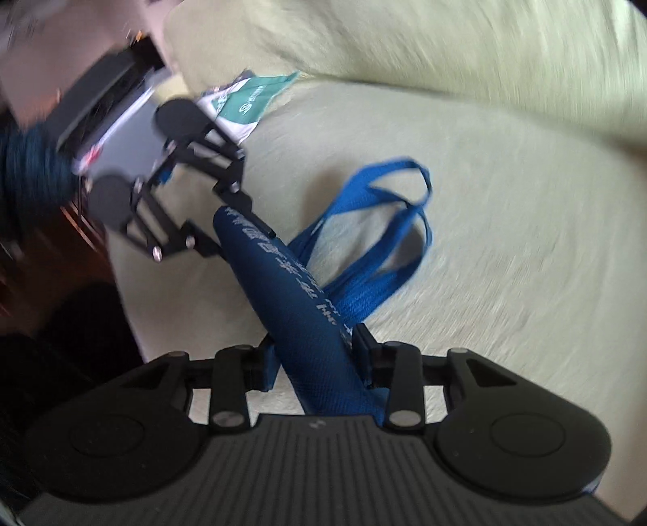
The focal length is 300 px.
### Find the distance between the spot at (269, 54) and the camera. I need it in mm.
The distance between the lens and the spot at (269, 54) is 678 millimetres.

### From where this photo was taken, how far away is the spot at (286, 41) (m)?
From the viewpoint of this photo, the spot at (286, 41) is 0.611 metres away.

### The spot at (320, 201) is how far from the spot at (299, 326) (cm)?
The spot at (299, 326) and the spot at (320, 201) are 22.4 centimetres apart.

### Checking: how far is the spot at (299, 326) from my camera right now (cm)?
From the lens, the spot at (299, 326) is about 12.9 centimetres away.

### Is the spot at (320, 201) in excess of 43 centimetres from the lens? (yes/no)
No

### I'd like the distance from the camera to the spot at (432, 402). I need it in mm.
Measured from the camera, the spot at (432, 402) is 154 millimetres away.

